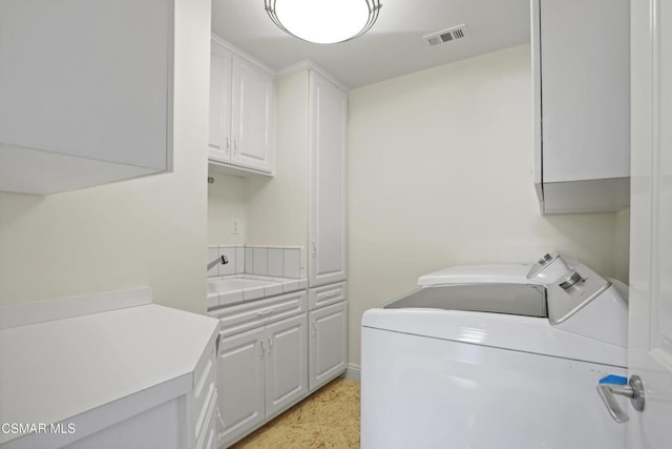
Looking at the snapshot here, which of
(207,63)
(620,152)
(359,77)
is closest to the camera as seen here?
(620,152)

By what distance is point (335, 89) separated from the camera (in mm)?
2777

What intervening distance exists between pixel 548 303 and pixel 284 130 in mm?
2095

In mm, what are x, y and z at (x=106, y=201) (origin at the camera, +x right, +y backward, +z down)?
(-838, -1229, -84)

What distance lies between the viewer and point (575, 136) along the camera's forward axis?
3.14 ft

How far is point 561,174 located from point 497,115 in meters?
1.58

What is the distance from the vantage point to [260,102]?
2.51 meters

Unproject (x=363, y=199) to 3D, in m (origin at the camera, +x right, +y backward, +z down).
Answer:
(0.24, -2.86, -0.21)

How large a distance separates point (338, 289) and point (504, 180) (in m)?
1.49

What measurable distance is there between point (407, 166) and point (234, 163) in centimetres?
132

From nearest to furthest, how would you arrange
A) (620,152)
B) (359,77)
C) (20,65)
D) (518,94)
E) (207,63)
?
(20,65) → (620,152) → (207,63) → (518,94) → (359,77)

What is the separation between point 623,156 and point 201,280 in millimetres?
1611

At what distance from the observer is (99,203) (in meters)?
1.21

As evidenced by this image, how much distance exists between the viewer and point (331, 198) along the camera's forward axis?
2.72m

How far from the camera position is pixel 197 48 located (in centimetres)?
158

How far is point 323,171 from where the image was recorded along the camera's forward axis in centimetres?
264

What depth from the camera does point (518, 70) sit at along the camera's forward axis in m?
2.27

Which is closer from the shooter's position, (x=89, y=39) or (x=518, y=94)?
(x=89, y=39)

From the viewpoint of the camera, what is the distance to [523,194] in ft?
7.39

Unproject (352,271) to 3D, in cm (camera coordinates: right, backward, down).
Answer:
(14, -289, 41)

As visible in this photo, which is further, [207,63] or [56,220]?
[207,63]

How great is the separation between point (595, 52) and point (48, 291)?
1.80 meters

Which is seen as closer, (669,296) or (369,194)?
(669,296)
